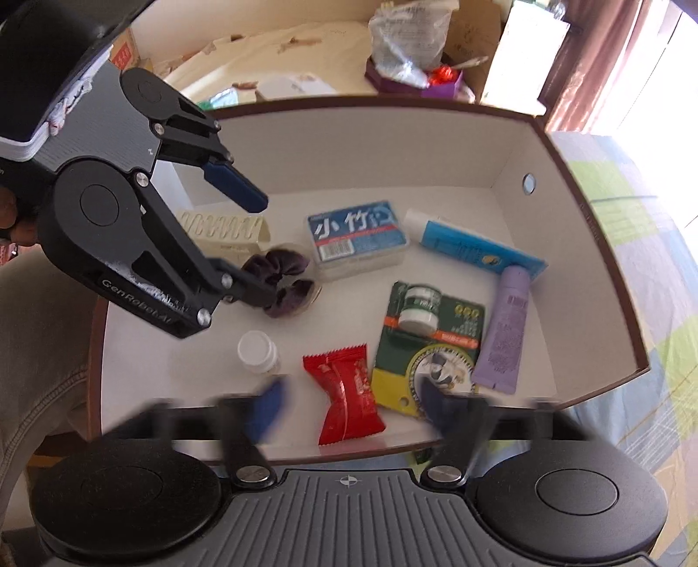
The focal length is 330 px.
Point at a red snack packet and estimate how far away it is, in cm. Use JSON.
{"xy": [345, 393], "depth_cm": 22.0}
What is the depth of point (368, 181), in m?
0.317
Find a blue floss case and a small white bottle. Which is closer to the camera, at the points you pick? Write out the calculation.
Blue floss case: pixel (358, 238), depth ≈ 26.5 cm
Small white bottle: pixel (258, 351), depth ≈ 20.8 cm
Compare the depths: 20.8 < 26.5
Answer: small white bottle
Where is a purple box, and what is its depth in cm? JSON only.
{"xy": [415, 83], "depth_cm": 78.2}
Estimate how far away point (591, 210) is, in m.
0.193
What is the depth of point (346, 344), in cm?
26.1
